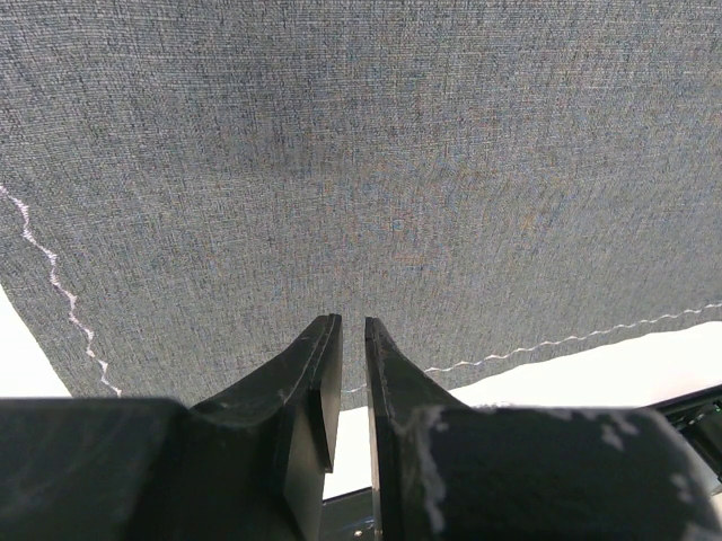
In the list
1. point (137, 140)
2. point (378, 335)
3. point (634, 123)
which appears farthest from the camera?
point (634, 123)

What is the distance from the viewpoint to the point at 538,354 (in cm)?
33.3

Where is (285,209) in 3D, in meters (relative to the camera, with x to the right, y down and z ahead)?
(-0.035, -0.029, 0.195)

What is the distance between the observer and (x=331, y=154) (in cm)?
18.4

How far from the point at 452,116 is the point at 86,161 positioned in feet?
0.474

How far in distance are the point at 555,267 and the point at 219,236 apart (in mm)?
198

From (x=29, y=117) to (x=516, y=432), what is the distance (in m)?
0.180

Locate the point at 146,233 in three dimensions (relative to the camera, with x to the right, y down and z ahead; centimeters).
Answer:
(-9.2, -1.7, 18.5)

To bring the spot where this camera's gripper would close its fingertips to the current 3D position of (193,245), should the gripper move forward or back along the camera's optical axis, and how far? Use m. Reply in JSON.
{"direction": "forward", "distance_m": 0.045}

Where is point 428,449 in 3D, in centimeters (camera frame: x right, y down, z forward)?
(0.5, 1.3, 3.3)

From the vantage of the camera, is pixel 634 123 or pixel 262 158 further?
pixel 634 123

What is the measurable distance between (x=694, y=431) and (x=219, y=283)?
0.574 m

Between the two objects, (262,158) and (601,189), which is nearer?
(262,158)

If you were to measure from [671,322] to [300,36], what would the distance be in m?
0.363

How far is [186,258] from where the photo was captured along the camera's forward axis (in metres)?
0.197

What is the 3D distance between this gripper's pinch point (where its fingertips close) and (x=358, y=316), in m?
0.103

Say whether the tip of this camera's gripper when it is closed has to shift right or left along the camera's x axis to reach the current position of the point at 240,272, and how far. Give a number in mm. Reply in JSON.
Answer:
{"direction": "left", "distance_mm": 55}

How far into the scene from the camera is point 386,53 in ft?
0.537

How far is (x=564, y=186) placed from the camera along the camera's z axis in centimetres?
22.9

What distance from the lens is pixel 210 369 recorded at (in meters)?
0.246

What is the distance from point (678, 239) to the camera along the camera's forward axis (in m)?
0.288

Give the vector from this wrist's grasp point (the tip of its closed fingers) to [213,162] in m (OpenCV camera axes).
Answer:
(-0.055, -0.060, 0.023)

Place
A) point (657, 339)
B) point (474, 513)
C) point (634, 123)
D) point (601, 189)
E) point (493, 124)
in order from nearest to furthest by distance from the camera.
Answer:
point (474, 513)
point (493, 124)
point (634, 123)
point (601, 189)
point (657, 339)

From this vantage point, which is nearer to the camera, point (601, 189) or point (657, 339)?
point (601, 189)

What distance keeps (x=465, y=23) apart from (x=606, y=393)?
379mm

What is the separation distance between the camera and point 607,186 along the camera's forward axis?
9.35 inches

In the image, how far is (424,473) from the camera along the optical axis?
0.035 meters
